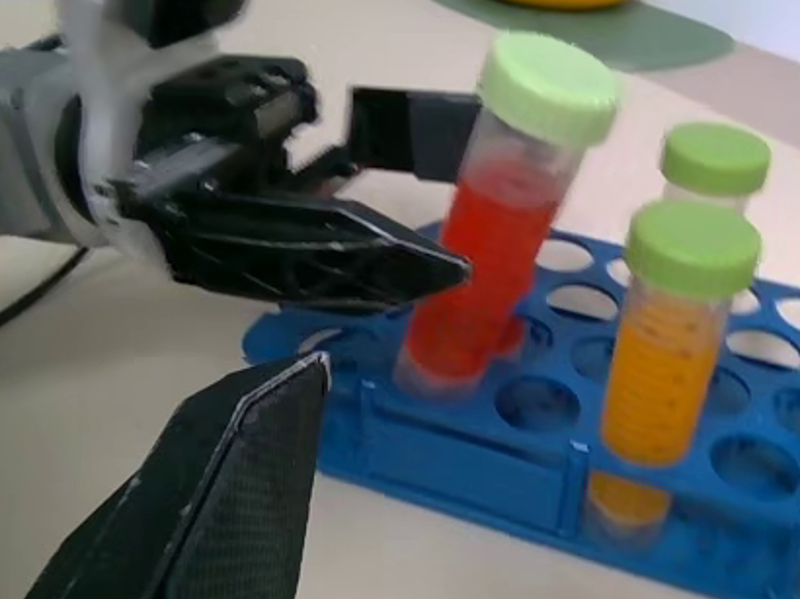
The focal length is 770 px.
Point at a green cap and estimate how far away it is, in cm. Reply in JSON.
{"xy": [551, 90], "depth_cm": 17.8}
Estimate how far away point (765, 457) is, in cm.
24.6
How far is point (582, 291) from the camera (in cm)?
31.3
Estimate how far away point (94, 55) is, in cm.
19.5
